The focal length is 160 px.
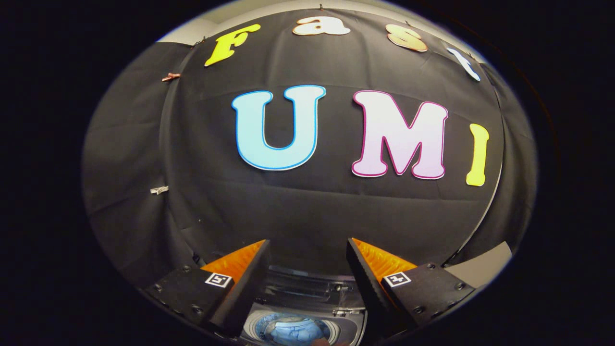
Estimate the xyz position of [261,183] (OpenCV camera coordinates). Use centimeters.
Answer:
(-17.6, 1.8, 52.7)

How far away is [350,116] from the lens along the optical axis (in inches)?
17.36

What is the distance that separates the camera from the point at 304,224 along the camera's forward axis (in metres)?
0.544

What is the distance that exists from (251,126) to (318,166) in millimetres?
275

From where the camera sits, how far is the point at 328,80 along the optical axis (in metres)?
0.411

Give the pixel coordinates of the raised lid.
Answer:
[307,290]

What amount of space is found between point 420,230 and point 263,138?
720mm

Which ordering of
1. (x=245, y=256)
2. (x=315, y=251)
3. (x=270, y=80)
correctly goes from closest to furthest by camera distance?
(x=245, y=256)
(x=270, y=80)
(x=315, y=251)

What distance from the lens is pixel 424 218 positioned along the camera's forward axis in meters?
0.488

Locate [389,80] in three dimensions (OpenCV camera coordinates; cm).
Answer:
(26.0, -38.0, 37.9)

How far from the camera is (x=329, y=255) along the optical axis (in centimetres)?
57.0

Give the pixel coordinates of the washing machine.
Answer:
[348, 329]

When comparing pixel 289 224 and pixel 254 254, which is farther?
pixel 289 224

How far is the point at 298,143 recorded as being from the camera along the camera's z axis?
479 mm

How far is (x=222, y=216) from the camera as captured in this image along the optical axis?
59.9 cm

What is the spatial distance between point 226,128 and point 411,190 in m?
0.717

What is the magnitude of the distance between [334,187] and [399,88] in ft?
1.502

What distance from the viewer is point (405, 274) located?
0.208ft

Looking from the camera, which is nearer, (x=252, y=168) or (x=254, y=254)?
(x=254, y=254)
